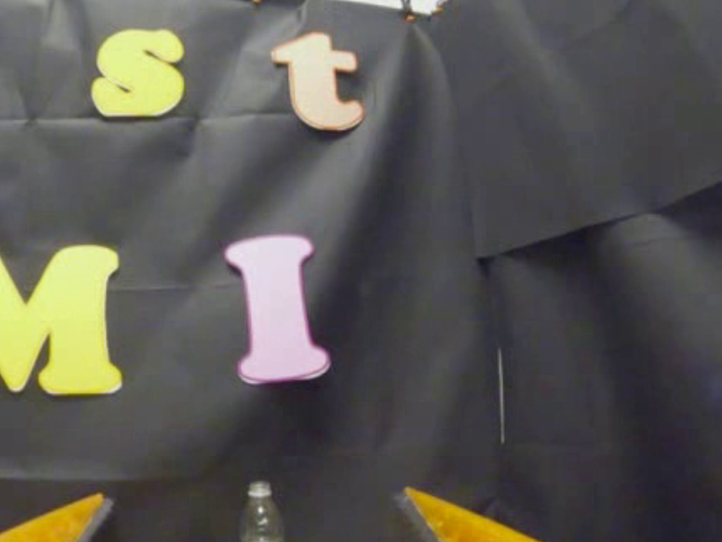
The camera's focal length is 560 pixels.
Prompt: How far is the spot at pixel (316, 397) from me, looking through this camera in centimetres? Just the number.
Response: 97.2

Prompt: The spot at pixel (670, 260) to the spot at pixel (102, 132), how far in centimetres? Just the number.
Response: 105.4

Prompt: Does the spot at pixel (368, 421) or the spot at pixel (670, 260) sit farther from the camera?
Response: spot at pixel (368, 421)

